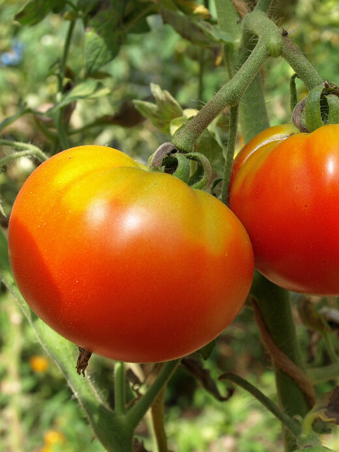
Operator: I'm curious how wide the tomato located at (126,256) is. Tell me briefly.
Robot: Best guess: 0.069 meters.
Operator: Which is closest to the camera between the tomato located at (126,256) and the plant branch located at (60,89)? Tell me briefly.
Robot: The tomato sits closer.
Operator: Next, the distance between the thick vine stem located at (248,74) and the tomato located at (126,256). Tell me briefly.
Robot: roughly 0.068 meters
Operator: I'm trying to figure out if the green leaf located at (83,92) or the tomato calyx located at (181,165) is closer to the camera. Which? Tell me briefly.
Robot: The tomato calyx is the nearer one.
